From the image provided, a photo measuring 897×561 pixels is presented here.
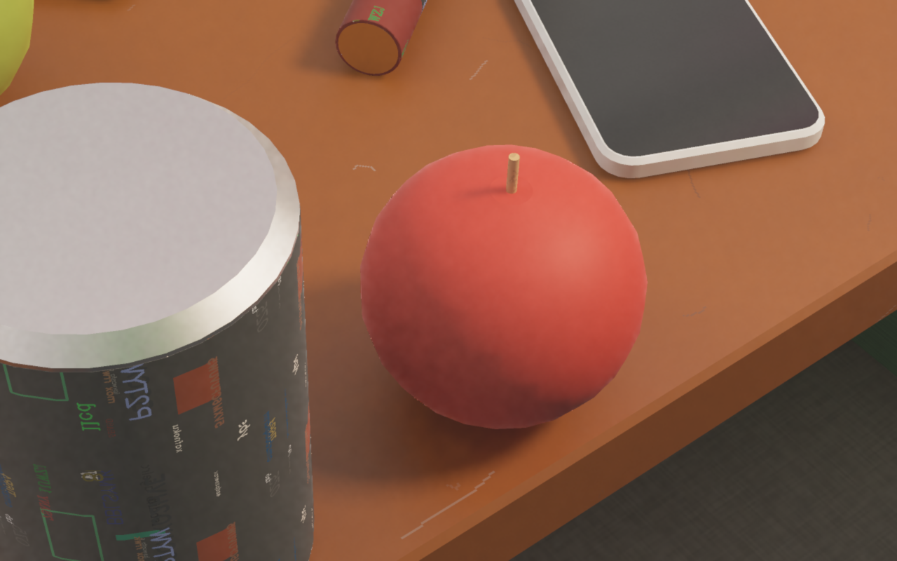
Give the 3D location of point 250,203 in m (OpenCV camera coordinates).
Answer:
(-0.036, -0.014, 0.288)

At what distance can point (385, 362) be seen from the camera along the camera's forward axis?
1.234ft

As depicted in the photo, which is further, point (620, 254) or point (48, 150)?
point (620, 254)

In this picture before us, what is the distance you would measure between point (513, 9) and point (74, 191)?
25.1 cm

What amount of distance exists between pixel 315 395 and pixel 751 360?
0.382 ft

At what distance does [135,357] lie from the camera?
10.49 inches

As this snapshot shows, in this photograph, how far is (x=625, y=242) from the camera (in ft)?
1.201

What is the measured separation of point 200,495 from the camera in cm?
30.0

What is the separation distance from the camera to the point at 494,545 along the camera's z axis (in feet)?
1.279

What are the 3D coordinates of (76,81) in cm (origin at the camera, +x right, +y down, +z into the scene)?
(-11.3, -6.0, 48.0)

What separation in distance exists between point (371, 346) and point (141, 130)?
0.411ft

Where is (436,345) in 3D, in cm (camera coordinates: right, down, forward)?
(-0.3, 1.5, 35.6)

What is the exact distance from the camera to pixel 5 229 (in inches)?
11.07

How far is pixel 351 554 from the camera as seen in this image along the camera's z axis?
1.204 feet

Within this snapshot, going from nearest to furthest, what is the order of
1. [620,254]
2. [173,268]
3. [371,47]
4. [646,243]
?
1. [173,268]
2. [620,254]
3. [646,243]
4. [371,47]

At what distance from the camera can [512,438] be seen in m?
0.392

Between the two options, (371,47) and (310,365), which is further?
(371,47)

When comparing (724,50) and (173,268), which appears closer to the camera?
(173,268)

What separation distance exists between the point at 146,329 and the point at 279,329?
0.031 meters

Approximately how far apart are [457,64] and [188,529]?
226 mm

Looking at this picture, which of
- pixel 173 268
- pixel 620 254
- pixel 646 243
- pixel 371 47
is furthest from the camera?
pixel 371 47

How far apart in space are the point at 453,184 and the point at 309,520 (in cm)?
8.3

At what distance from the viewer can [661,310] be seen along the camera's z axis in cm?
42.3
